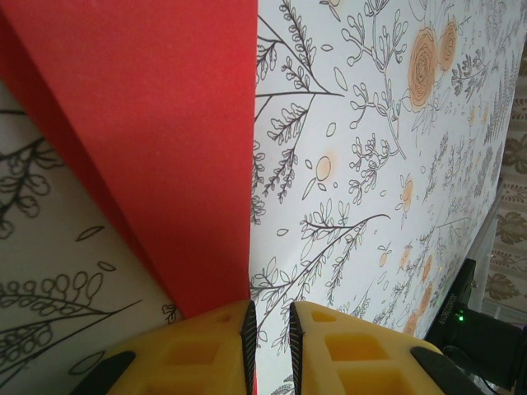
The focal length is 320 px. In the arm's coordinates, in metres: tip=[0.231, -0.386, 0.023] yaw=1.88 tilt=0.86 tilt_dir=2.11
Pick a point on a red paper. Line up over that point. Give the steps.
Red paper: at (165, 123)
Going straight down, the gripper lands at: (251, 304)
Gap right in the picture ~ -0.026 m
Gap up in the picture ~ 0.056 m
Picture right, in the arm's axes = (cos(yaw), sin(yaw)) = (cos(1.88), sin(1.88)) = (-0.304, 0.953)
Picture up, in the arm's axes = (-sin(yaw), cos(yaw)) = (-0.953, -0.304)
Move = gap right * picture right + gap up * picture up = -0.026 * (-0.304, 0.953) + 0.056 * (-0.953, -0.304) = (-0.045, -0.042) m
New position = tip + move = (0.231, -0.386) + (-0.045, -0.042) = (0.186, -0.428) m
Length of the move = sqrt((-0.045)**2 + (-0.042)**2) = 0.062 m
Already lined up (within 0.02 m)? 0.062 >= 0.02, so no
